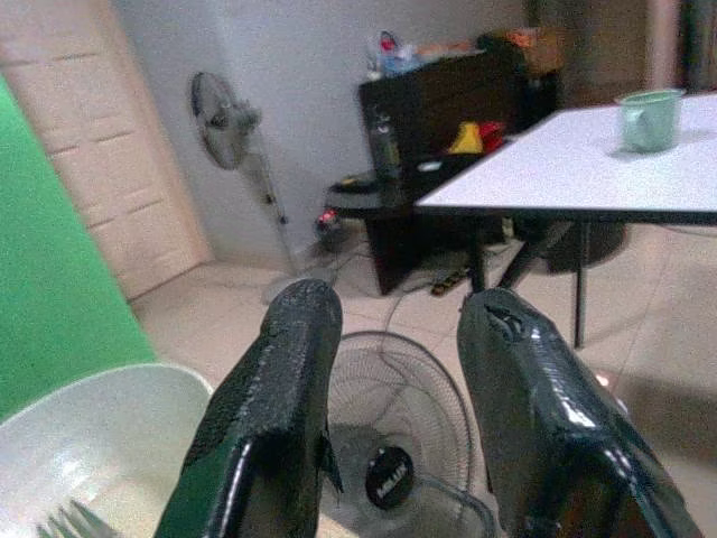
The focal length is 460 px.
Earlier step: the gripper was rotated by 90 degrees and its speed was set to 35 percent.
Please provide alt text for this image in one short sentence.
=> A gripper with two dark fingers is held in a tiled room containing fans, a white bowl and a white table with a mug.
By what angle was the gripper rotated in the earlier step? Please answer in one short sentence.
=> The gripper was rotated by 90 degrees.
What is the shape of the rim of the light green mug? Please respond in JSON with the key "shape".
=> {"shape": "round"}
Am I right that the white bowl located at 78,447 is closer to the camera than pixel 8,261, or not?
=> Yep.
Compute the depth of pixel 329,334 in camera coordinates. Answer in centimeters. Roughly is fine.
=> 8cm.
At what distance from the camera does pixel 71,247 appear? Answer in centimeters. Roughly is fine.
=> 35cm.
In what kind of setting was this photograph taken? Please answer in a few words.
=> An indoor room with a tiled floor
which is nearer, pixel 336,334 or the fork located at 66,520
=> Pixel 336,334.
